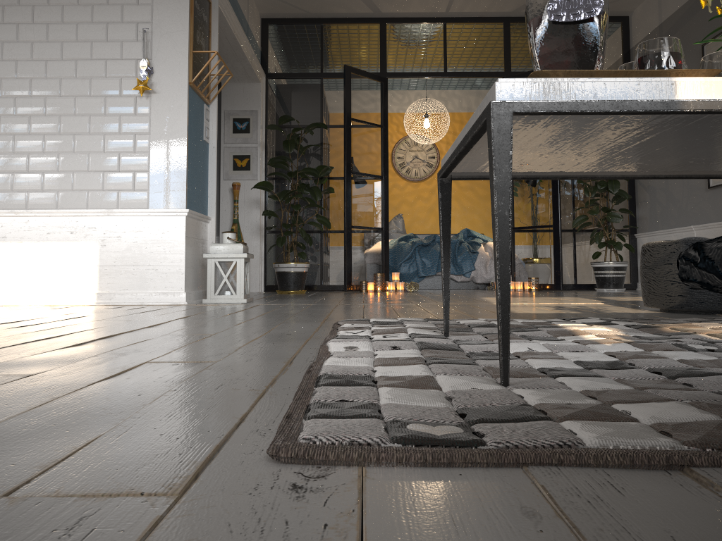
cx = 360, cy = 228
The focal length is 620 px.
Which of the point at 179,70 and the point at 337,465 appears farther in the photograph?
the point at 179,70

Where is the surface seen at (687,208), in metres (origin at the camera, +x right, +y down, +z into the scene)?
(2.95, -0.18, 5.64)

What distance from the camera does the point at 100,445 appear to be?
709 millimetres

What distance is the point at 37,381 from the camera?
112cm

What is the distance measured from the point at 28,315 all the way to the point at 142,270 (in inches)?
38.6

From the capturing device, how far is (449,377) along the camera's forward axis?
103cm

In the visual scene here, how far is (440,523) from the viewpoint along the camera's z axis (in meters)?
0.48

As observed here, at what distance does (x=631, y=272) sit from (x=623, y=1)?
2844 mm

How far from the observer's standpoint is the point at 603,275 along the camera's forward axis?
20.2 ft

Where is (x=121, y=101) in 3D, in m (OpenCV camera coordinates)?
(-1.52, -0.80, 3.95)

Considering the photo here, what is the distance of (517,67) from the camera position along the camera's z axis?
6.82 meters

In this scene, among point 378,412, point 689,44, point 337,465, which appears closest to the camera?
point 337,465

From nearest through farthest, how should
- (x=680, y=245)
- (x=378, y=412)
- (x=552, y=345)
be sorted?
(x=378, y=412) → (x=552, y=345) → (x=680, y=245)

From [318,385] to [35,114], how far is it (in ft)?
12.2

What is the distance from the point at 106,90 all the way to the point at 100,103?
0.09m

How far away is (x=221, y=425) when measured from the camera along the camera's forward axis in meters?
0.78

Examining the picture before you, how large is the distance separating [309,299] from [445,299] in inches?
117

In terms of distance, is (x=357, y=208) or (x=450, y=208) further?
(x=357, y=208)

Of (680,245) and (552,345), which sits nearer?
(552,345)

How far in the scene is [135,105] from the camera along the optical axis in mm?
3949

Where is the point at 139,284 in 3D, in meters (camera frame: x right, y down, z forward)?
(-1.38, 0.36, 3.89)

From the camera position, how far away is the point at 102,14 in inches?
157

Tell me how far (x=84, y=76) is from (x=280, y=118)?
8.51 ft
